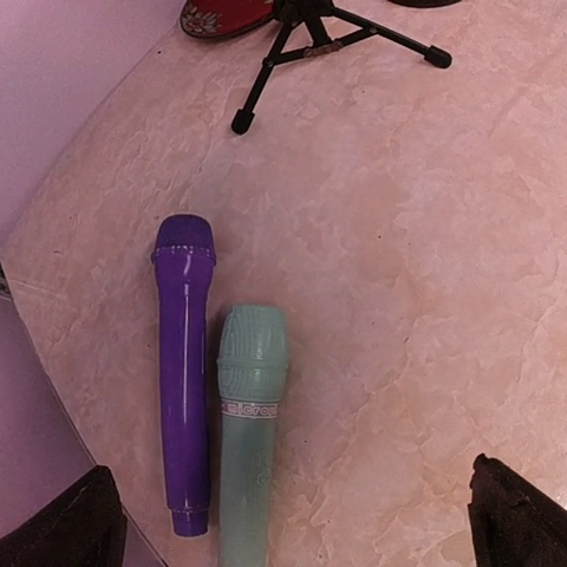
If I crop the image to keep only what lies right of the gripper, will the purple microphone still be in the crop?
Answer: No.
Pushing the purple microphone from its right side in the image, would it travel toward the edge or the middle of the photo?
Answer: The edge.
